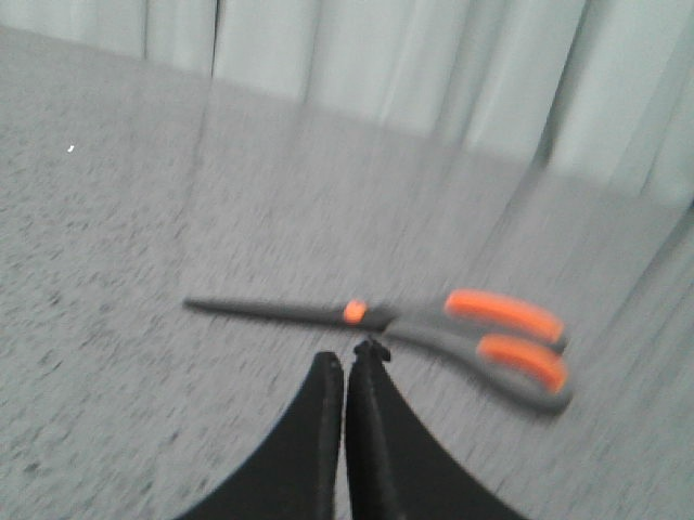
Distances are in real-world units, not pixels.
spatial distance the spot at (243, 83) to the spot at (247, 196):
274 millimeters
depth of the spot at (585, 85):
620 millimeters
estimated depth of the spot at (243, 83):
590 millimeters
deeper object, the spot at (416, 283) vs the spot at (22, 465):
the spot at (416, 283)
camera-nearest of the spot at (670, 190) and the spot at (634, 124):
the spot at (634, 124)
